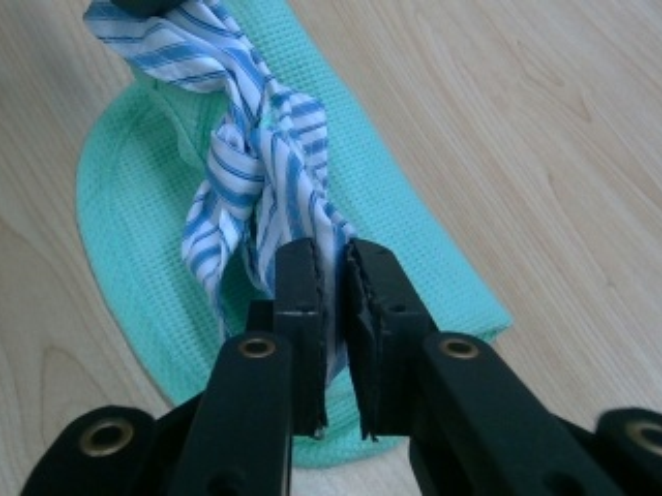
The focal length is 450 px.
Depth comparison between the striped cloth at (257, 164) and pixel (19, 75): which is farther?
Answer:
pixel (19, 75)
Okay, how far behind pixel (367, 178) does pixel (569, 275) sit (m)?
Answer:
0.031
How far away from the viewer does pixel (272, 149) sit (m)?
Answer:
0.092
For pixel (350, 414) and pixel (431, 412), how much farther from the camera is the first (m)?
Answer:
0.087
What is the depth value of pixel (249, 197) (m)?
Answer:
0.100
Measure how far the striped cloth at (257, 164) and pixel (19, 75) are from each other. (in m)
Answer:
0.150
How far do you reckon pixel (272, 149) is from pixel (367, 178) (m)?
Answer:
0.089
